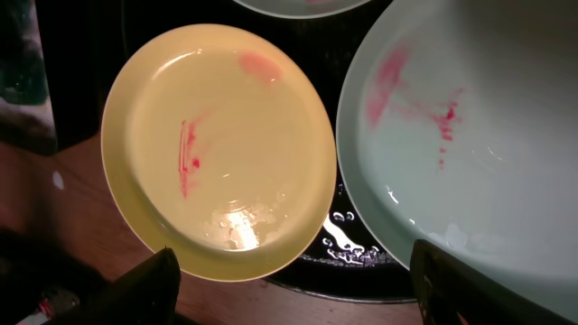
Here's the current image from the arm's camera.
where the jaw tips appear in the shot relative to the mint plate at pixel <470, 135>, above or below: Below
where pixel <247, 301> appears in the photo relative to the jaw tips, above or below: Below
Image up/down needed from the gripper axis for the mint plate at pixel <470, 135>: Up
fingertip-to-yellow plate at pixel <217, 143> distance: 145 mm
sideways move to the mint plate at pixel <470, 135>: Right: 102 mm
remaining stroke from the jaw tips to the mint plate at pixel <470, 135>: 83 mm
